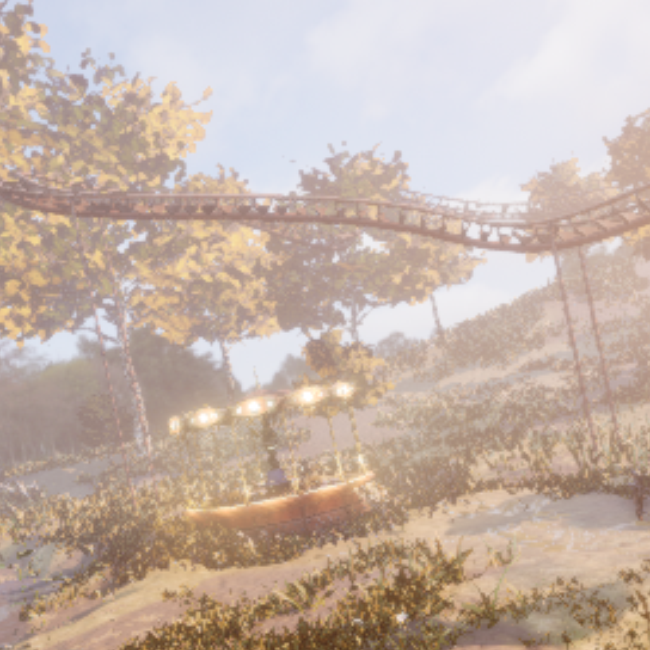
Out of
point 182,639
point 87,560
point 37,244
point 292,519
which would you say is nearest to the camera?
point 182,639

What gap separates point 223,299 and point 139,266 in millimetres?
7626

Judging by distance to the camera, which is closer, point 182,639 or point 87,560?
point 182,639

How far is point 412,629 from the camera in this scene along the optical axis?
41.4ft

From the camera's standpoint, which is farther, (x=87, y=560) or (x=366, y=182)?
(x=366, y=182)

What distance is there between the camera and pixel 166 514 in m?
36.7

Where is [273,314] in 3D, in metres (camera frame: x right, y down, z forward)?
(-4.81, -0.59, 68.99)

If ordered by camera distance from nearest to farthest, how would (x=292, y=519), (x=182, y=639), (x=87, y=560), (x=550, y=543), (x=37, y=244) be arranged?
(x=182, y=639), (x=550, y=543), (x=292, y=519), (x=87, y=560), (x=37, y=244)

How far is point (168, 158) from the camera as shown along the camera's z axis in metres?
64.9

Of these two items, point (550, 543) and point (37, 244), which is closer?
point (550, 543)

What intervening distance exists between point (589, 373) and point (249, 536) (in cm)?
3071

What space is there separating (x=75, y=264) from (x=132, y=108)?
526 inches

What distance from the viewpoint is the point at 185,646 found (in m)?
13.7

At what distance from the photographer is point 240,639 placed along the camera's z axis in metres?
13.5

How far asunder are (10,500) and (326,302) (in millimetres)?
32917

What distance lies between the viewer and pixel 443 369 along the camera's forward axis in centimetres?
6730

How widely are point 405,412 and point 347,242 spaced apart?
14.5 meters

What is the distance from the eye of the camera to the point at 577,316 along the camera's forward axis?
6718 centimetres

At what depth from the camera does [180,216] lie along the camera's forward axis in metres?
36.8

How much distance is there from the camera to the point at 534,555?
16664 mm

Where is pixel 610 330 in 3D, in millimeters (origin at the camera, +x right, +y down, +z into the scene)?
(21956, 899, 61566)

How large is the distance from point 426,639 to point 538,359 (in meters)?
49.6

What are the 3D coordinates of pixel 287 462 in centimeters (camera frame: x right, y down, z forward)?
(-257, 928, 4979)
